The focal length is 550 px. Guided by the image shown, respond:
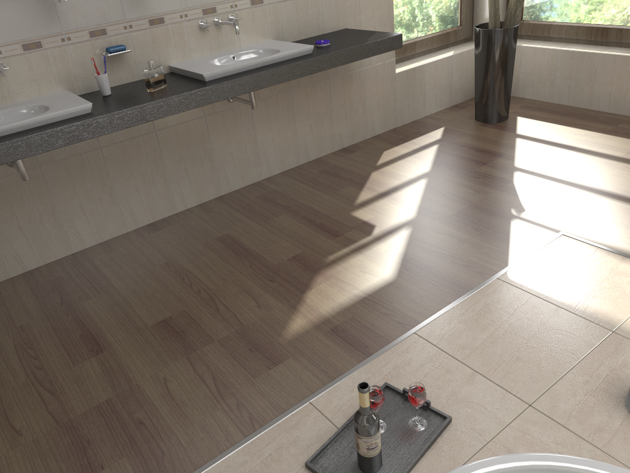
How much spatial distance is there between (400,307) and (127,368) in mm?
1086

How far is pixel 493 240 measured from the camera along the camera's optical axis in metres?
2.57

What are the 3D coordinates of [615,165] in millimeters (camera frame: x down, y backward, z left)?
(-407, -3122, -1720)

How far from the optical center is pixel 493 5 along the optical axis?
350cm

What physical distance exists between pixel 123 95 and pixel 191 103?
1.10 ft

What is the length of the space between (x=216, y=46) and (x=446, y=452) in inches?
93.7

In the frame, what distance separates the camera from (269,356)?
80.2 inches

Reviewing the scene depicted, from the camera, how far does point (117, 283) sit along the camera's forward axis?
8.52 ft

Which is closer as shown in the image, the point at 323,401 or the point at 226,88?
the point at 323,401

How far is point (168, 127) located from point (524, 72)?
2.84 metres

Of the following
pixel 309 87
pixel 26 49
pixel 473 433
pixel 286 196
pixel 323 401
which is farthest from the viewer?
pixel 309 87

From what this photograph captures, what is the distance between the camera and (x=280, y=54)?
2808 millimetres

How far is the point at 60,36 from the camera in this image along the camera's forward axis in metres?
2.52

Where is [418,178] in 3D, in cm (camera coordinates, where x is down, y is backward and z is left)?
(-35, -326, -62)

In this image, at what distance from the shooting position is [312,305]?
2283 mm

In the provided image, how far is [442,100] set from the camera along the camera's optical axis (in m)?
4.29

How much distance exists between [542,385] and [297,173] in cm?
215

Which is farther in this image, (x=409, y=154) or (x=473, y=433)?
(x=409, y=154)

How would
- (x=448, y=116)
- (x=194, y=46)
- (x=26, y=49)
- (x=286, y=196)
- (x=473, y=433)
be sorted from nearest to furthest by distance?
(x=473, y=433) → (x=26, y=49) → (x=194, y=46) → (x=286, y=196) → (x=448, y=116)

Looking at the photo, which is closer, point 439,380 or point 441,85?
point 439,380

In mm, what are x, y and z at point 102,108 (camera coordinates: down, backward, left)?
(-556, -2377, 926)

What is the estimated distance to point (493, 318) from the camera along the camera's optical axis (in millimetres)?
2087

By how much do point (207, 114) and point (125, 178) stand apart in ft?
1.92
